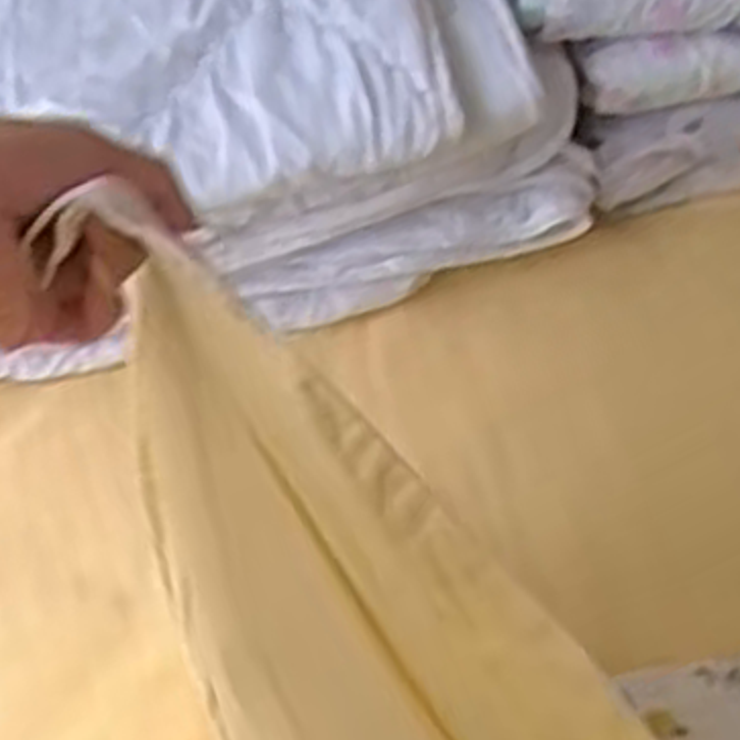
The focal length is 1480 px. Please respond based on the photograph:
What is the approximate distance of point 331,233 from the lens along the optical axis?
102.0 cm

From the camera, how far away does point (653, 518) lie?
102.1 cm

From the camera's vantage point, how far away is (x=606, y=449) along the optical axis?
103.9 centimetres

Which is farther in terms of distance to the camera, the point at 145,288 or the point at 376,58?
the point at 376,58

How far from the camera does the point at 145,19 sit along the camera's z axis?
100.2cm

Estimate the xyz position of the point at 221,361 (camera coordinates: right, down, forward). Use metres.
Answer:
(-0.048, -0.003, 0.481)

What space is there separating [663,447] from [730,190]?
230mm

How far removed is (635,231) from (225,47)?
1.139 feet

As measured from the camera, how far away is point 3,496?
1.046 metres

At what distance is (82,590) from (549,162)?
442 mm

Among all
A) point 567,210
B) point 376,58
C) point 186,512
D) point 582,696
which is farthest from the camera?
point 567,210

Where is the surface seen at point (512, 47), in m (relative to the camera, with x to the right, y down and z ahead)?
(0.094, -0.213, 0.977)

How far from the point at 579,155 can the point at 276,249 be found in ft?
0.765

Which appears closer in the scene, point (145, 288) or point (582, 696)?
point (582, 696)

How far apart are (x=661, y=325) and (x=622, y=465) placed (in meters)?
0.116

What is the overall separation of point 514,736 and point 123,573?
60.0cm

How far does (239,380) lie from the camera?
1.569 feet

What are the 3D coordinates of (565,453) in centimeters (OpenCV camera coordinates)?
(13.4, 5.7, 104.0)

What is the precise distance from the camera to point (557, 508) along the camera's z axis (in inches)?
40.36

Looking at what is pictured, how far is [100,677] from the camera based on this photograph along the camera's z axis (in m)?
0.962

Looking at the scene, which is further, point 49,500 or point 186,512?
point 49,500

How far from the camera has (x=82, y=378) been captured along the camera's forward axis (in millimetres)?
1073

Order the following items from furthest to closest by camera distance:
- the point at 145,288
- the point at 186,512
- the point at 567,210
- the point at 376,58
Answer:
the point at 567,210 > the point at 376,58 > the point at 186,512 > the point at 145,288
